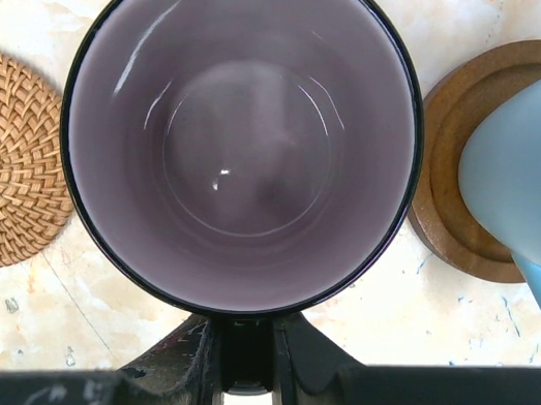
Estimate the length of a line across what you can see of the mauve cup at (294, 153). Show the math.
Physical size ≈ 8.7 cm
Edges: (62, 153), (420, 153)
Size in pixels = 420 - 62 = 358 px
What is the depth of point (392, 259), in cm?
19.9
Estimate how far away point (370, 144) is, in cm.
11.5
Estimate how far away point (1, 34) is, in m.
0.175
